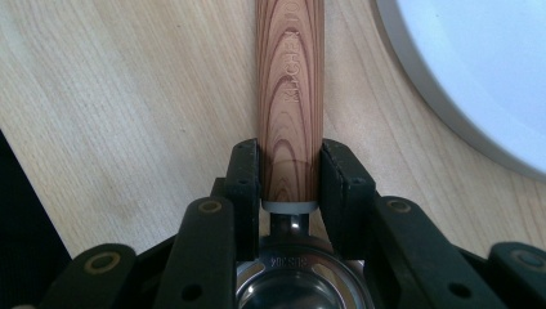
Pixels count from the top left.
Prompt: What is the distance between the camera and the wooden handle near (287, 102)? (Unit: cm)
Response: In camera coordinates, the wooden handle near (287, 102) has a depth of 8.2 centimeters.

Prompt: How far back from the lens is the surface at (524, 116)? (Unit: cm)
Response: In this image, the depth of the surface at (524, 116) is roughly 9.9 centimeters.

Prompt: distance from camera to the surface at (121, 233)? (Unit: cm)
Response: The distance between the lens and the surface at (121, 233) is 11.1 centimeters.

